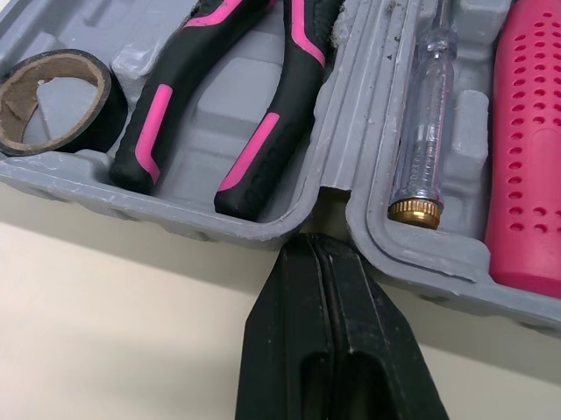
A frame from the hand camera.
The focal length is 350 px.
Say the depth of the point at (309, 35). 4.3 inches
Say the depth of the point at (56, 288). 3.8 inches
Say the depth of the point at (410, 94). 4.0 inches
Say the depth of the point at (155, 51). 4.4 inches
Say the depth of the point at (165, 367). 3.4 inches
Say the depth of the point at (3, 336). 3.6 inches
